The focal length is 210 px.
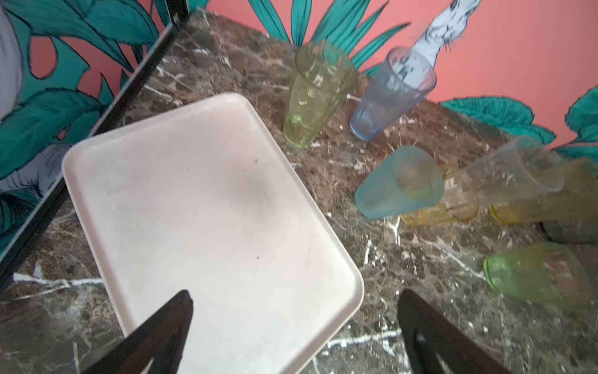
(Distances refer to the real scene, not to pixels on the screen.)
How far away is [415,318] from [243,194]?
0.277 metres

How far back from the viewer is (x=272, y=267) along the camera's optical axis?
29.7 centimetres

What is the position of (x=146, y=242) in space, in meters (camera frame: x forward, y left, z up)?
(0.273, 0.190, -0.074)

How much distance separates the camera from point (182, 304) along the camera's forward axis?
89mm

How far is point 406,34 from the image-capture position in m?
0.433

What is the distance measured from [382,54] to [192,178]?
46.7 centimetres

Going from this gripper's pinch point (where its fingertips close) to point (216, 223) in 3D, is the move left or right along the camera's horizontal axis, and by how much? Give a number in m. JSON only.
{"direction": "left", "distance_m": 0.109}

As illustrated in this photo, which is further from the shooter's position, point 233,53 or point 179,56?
point 233,53

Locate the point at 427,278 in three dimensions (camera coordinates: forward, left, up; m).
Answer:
(0.346, -0.221, -0.150)

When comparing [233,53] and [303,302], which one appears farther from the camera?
[233,53]

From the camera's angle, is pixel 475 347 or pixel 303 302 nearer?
pixel 475 347

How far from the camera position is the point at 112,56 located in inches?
13.89

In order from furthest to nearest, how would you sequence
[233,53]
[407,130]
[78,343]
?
[407,130] > [233,53] > [78,343]

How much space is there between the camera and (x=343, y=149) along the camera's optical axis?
40.7 centimetres

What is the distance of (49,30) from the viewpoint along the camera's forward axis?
0.829 ft

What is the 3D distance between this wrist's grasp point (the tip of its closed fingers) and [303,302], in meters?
0.221

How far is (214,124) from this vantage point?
1.174 ft

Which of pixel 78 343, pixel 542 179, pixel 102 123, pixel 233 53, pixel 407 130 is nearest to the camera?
pixel 78 343

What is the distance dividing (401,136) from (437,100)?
7.48 inches

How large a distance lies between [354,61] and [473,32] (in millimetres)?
226

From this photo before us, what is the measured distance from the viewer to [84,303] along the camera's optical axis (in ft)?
0.778

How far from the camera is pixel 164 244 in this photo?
0.277 metres

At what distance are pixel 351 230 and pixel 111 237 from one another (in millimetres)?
337

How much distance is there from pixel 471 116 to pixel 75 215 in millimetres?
818

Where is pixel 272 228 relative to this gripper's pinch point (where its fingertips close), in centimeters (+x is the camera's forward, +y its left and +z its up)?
(22.4, 3.1, -1.7)

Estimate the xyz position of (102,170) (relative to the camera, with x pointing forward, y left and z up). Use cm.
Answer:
(29.1, 26.5, 1.3)

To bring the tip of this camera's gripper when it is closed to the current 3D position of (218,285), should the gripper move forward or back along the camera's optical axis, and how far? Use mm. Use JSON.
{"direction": "forward", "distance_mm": 180}
